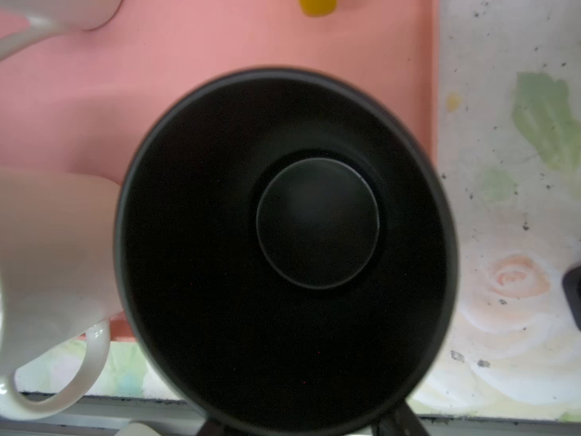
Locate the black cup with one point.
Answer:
[287,250]

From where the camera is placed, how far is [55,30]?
0.153m

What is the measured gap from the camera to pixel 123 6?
169 millimetres

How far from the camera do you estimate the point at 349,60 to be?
144 millimetres

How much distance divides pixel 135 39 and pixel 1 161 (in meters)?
0.124

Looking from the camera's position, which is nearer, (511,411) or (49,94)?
(511,411)

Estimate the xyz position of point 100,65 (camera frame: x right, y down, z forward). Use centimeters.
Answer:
(-11.3, -8.5, 17.6)

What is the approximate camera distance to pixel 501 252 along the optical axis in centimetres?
13.7

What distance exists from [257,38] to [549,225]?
0.599 feet

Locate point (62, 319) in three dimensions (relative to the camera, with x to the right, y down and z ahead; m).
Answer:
(-0.097, 0.041, 0.121)

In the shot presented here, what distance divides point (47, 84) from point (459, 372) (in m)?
0.302

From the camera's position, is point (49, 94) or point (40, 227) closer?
point (40, 227)

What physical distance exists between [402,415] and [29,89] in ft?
0.855

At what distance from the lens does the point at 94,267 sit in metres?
0.133

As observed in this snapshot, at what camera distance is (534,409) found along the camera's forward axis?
0.483 ft

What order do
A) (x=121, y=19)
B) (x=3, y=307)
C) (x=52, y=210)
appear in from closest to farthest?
(x=3, y=307) < (x=52, y=210) < (x=121, y=19)

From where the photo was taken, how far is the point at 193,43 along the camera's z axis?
0.162 meters

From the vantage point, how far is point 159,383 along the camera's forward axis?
192mm
